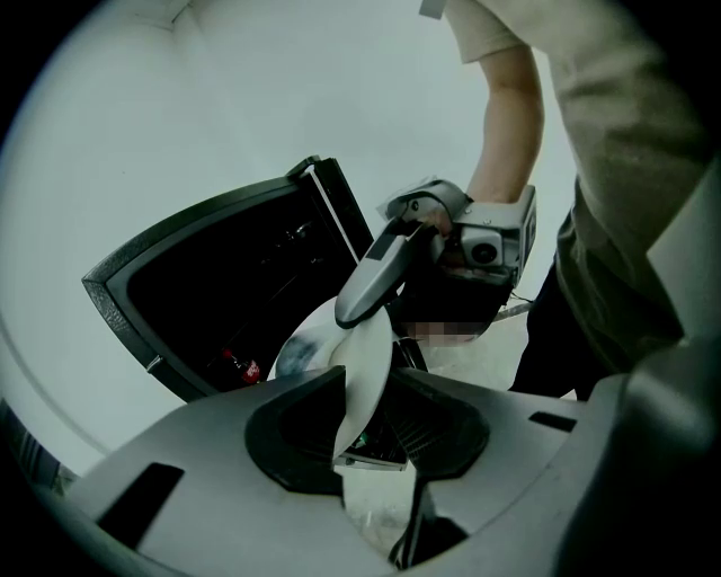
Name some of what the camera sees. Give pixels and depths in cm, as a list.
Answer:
- plate [366, 372]: 10.6 cm

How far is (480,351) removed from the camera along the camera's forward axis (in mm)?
804

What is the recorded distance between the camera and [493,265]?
4.64 inches

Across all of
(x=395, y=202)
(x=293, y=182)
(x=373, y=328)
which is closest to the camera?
(x=373, y=328)

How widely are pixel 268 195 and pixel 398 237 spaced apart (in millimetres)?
211

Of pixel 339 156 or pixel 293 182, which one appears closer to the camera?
pixel 293 182

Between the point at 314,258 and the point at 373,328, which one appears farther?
the point at 314,258

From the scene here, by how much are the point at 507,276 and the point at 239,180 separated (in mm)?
868

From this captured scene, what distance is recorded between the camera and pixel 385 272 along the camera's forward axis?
0.122 meters

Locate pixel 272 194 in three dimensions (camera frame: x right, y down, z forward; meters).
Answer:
(-0.139, -0.142, 0.218)

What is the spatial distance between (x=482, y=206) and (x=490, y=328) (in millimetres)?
1034

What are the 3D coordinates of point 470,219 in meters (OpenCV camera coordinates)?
(0.081, -0.053, 0.113)

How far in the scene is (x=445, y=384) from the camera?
6.7 centimetres

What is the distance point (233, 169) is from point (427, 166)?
29.93 inches

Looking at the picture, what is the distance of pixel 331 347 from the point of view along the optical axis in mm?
136

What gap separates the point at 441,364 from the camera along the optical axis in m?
0.866

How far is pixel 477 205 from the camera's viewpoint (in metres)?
0.116

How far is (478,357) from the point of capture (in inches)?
30.96
